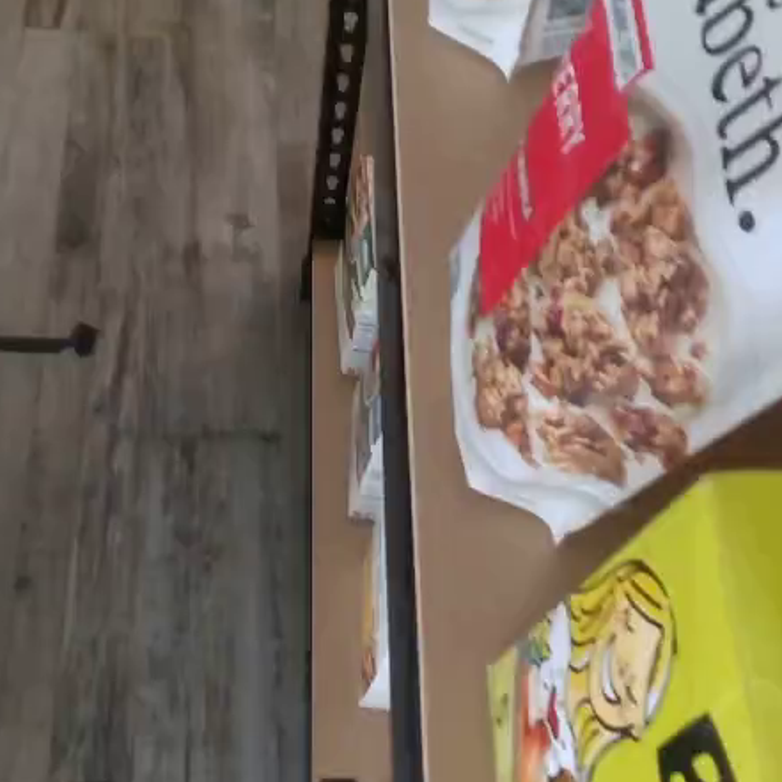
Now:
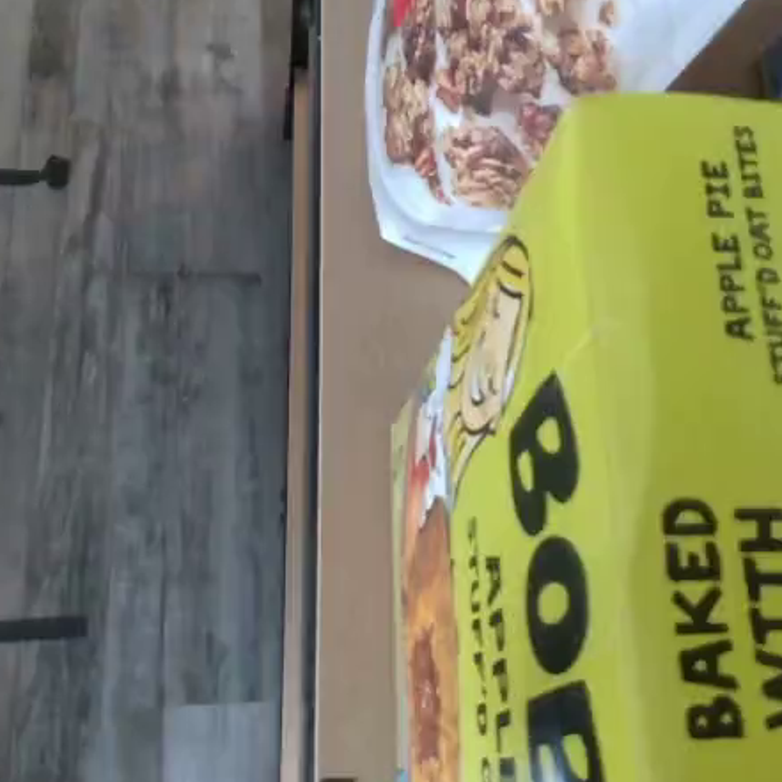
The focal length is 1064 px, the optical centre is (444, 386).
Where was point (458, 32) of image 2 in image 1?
[554, 338]
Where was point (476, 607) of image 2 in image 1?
out of view
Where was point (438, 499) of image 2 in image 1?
[565, 772]
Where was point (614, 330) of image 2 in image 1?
[764, 689]
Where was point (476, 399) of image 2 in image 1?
[609, 697]
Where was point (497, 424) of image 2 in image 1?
[640, 733]
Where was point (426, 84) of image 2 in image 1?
[520, 371]
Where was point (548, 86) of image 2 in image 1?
[641, 394]
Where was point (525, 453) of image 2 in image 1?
[678, 774]
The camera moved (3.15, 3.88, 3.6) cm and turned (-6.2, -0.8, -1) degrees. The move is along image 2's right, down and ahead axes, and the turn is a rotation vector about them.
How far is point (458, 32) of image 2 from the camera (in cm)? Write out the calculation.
Match in image 1: (554, 338)
Lens distortion: small
With the camera's turn undone = (554, 338) rotated by (6.2, 0.8, 1) degrees = (572, 224)
Shift in y = 224 − 32 = 192 px
Pixels from centre = 224 − 386 = -162 px
Depth = (focal length × move down − pixels from centre × move ahead) ÷ shift = (1064 × 3.88 − (-162) × 3.6) ÷ 192 = (4128.32 − (-583.2)) ÷ 192 = 4711.52 ÷ 192 = 24.5 cm
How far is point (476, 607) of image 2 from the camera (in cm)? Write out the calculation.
Match in image 1: out of view, so can't triangulate
Estimated depth ≈ 18.4 cm
